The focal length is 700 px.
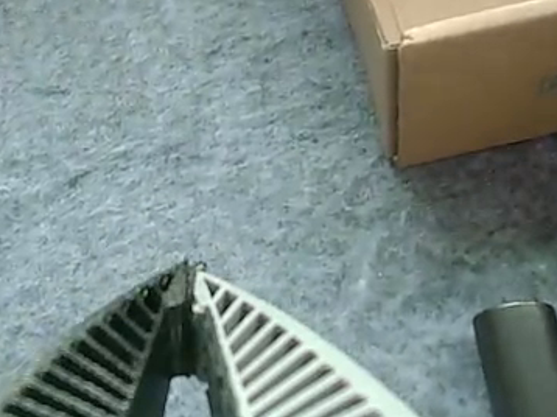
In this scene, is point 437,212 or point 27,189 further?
point 27,189

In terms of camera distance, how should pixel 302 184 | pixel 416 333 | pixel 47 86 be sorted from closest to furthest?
pixel 416 333 → pixel 302 184 → pixel 47 86

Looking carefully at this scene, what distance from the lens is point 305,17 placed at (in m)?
0.220

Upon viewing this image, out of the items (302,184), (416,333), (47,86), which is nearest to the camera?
(416,333)

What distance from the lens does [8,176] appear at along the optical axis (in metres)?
0.214

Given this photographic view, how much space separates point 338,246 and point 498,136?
0.163 feet

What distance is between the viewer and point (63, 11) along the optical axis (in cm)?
24.0

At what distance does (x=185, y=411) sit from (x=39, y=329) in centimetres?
4.8

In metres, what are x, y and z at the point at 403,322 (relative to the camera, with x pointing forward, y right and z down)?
(0.174, 0.030, 0.028)

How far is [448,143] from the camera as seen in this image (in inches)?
7.17

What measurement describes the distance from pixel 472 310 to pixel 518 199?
32mm

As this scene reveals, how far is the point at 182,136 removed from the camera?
209 millimetres

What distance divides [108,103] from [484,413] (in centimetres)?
13.9

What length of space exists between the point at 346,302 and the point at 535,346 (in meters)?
0.045

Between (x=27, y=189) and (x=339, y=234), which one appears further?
(x=27, y=189)

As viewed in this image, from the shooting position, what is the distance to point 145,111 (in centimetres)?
21.5

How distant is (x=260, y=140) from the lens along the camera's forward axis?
204 mm

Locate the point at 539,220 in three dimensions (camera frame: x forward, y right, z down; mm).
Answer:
(180, 65, 3)

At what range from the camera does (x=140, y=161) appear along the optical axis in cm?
20.8

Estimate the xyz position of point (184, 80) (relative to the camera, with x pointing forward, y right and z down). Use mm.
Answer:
(218, -30, -40)

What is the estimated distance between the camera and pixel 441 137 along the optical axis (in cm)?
17.9

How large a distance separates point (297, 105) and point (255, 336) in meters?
0.109
